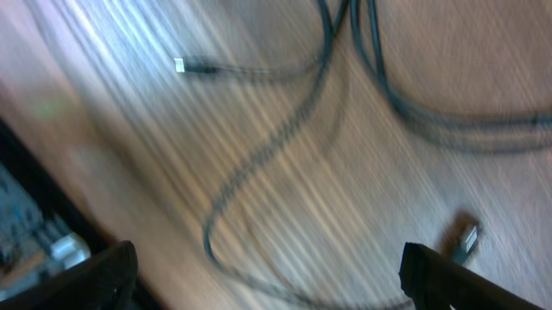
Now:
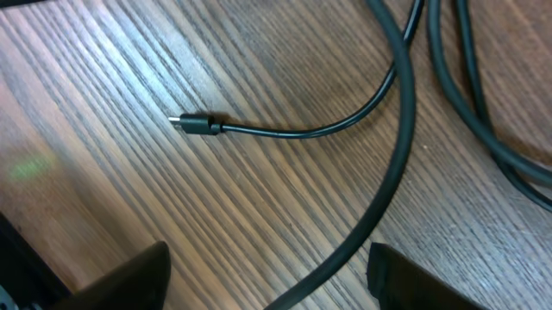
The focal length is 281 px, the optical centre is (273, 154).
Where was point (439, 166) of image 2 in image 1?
[359, 105]
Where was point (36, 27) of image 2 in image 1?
out of view
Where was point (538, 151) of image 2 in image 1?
[416, 96]
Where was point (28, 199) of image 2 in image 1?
[50, 131]
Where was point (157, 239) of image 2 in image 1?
[160, 166]
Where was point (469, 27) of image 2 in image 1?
[376, 11]
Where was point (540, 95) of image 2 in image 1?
[417, 59]
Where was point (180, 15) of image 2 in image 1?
out of view
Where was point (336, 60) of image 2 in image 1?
[295, 28]
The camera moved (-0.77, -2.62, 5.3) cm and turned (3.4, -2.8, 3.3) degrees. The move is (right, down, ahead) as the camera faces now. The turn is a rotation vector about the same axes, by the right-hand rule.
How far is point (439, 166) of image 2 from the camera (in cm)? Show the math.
Same point in image 1: (359, 105)
Lens distortion: small
With the camera's turn undone = (359, 105) rotated by (-3.4, 2.8, -3.3) degrees = (371, 116)
Shift in x = 371 - 439 = -68 px
Pixels from centre = 371 - 273 = 98 px
Depth = (focal length * move right - pixels from centre * move ahead) / shift = (281 * (-0.77) - 98 * 5.3) / (-68) = (-216.37 - 519.4) / (-68) = -735.77 / (-68) = 10.8 cm
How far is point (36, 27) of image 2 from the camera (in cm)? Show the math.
Same point in image 1: out of view, so can't triangulate
Depth: about 14.6 cm
